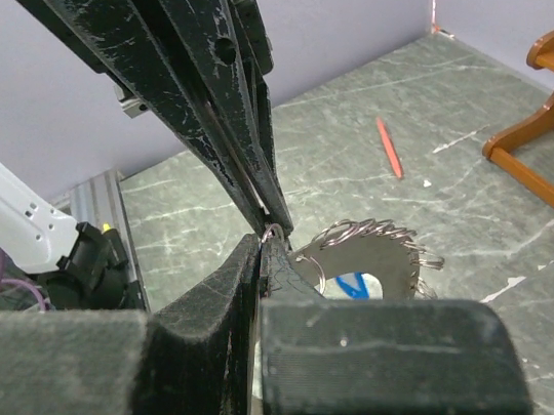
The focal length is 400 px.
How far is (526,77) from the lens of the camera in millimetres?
681

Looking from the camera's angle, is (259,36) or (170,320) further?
(259,36)

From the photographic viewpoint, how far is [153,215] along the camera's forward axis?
0.675 m

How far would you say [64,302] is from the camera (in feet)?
1.570

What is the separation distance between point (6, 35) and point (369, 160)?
565 mm

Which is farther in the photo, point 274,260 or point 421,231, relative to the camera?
point 421,231

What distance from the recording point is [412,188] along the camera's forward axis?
1.930 feet

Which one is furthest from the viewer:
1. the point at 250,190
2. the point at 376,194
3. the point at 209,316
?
the point at 376,194

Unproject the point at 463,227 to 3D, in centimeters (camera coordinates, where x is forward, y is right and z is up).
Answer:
(52.9, 24.5, -2.7)

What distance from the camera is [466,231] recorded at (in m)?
0.526

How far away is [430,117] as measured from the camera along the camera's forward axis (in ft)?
2.204

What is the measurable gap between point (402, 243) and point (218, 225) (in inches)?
17.90

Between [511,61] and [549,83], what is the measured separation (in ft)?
0.277

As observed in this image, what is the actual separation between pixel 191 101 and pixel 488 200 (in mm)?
512

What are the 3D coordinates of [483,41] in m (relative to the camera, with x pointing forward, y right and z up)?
(0.747, 0.392, 0.315)

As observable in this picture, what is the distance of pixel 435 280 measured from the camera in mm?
494

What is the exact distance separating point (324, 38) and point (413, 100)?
0.709 ft

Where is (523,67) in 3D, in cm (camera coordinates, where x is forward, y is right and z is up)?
(68.3, 42.8, 24.3)

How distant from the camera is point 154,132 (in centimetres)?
76.5

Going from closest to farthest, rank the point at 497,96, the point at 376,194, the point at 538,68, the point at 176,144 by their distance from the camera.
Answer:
1. the point at 538,68
2. the point at 376,194
3. the point at 497,96
4. the point at 176,144

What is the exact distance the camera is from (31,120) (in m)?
0.653

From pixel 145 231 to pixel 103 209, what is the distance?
0.107 metres

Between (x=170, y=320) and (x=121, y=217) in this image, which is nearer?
(x=170, y=320)
